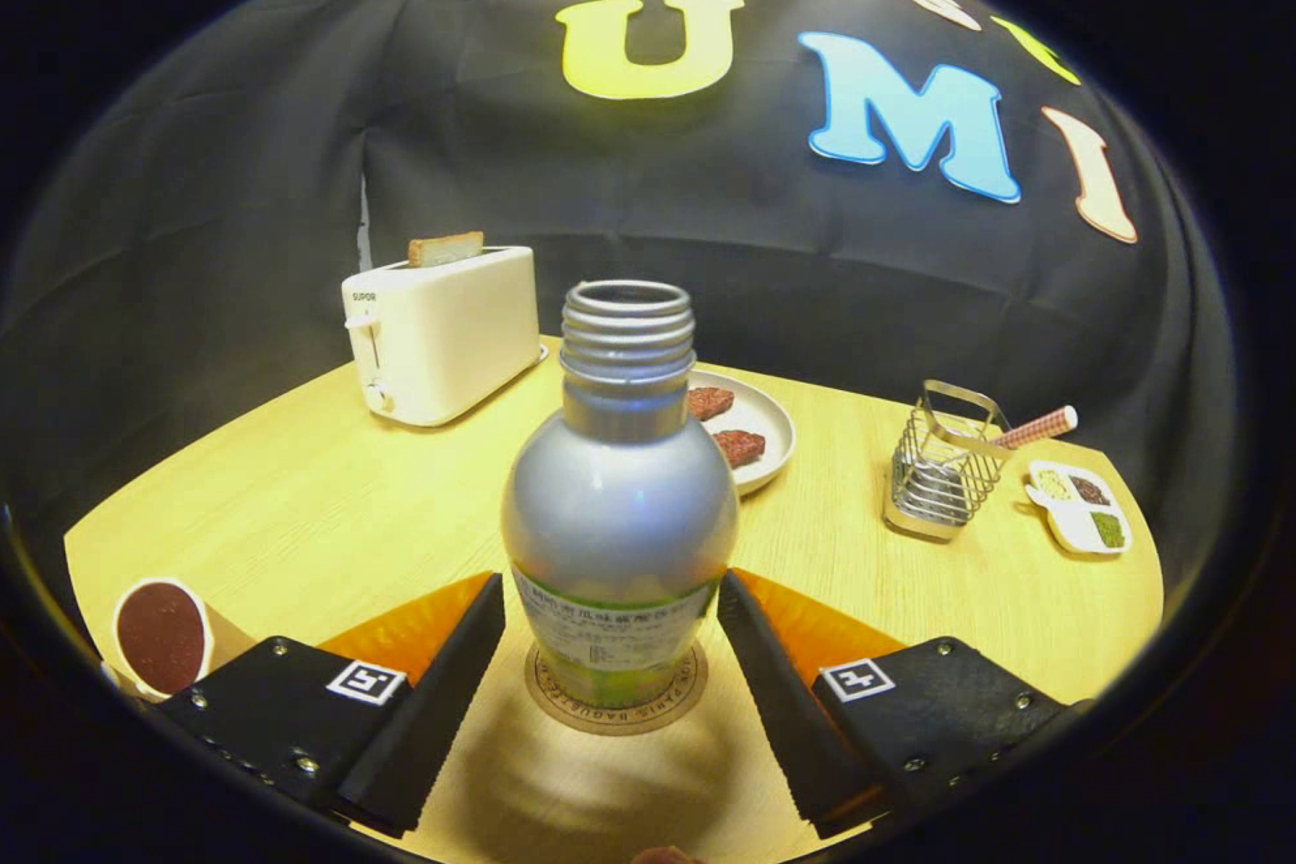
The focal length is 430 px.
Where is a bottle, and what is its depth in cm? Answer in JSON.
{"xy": [619, 500], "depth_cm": 9.0}
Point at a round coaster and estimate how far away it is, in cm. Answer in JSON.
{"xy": [617, 719], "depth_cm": 14.2}
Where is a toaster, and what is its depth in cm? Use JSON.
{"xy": [445, 332], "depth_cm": 39.4}
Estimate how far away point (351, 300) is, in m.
0.353
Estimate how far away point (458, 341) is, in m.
0.414
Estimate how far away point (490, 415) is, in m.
0.415
